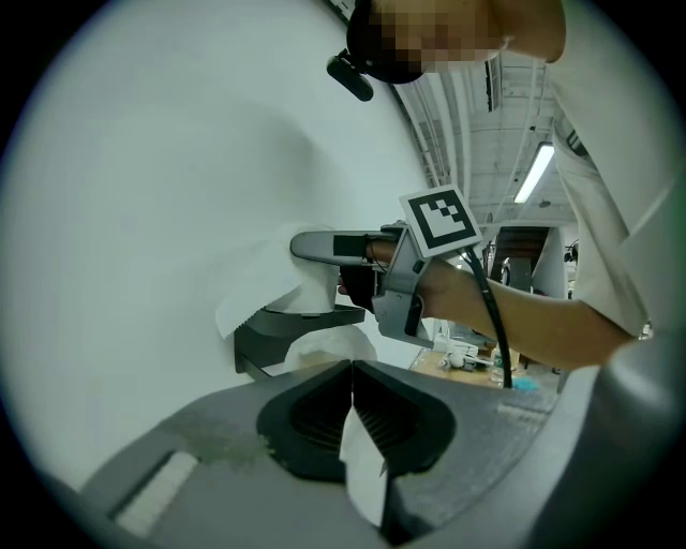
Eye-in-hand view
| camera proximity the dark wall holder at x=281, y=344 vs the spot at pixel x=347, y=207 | the dark wall holder at x=281, y=344 |
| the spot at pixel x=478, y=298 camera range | 0.134 m |
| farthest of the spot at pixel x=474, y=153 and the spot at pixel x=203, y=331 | the spot at pixel x=474, y=153 |
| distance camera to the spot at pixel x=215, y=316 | 0.154 m |
